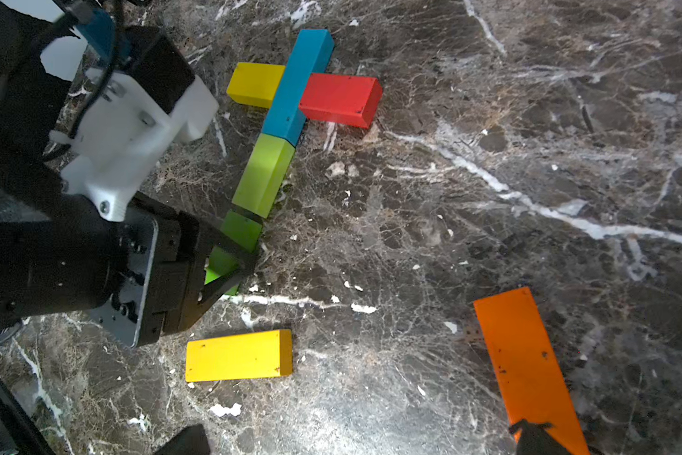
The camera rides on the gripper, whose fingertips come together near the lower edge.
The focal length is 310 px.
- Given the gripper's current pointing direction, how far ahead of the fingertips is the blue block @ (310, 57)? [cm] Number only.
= 23.2
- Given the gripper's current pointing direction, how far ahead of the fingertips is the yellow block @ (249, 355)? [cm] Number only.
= 10.7
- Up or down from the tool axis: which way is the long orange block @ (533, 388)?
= down
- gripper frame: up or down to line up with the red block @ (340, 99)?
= up
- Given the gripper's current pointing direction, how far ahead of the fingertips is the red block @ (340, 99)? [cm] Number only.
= 19.6
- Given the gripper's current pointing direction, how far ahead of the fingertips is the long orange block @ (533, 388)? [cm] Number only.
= 4.9
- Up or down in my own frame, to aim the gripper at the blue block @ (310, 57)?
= up
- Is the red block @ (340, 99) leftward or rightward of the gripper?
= left
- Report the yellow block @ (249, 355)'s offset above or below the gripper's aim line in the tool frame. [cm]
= down by 6.5
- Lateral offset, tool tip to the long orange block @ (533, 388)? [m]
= right by 0.086
